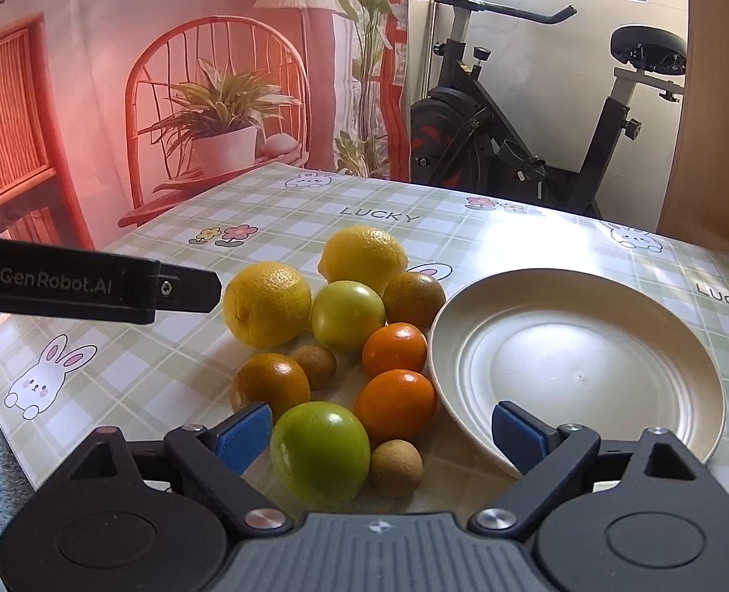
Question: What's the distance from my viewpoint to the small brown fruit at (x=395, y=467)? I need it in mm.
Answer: 157 millimeters.

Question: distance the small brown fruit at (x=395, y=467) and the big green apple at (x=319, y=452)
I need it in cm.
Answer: 3.4 centimeters.

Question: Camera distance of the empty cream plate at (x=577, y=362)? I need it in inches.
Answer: 8.7 inches.

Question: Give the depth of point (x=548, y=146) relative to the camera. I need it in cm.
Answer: 120.7 centimeters.

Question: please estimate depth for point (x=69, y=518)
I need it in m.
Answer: 0.044 meters.

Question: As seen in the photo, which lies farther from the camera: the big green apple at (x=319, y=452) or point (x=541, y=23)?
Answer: Point (x=541, y=23).

